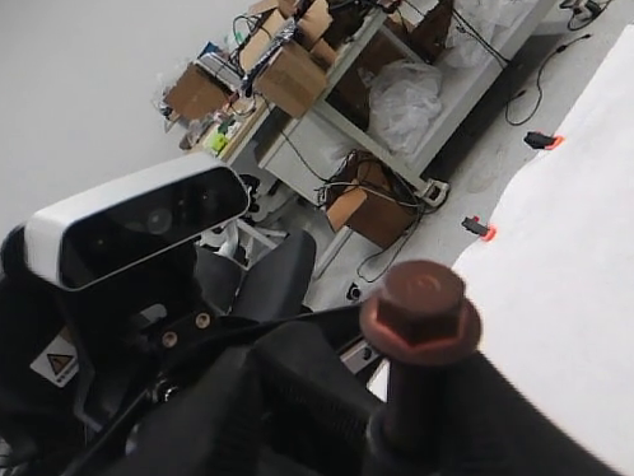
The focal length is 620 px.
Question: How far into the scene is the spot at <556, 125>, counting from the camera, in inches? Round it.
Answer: ~85 inches

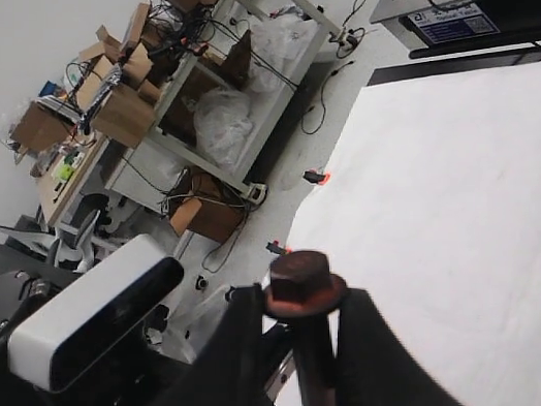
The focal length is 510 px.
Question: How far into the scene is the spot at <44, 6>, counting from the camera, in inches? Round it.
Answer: ~154 inches

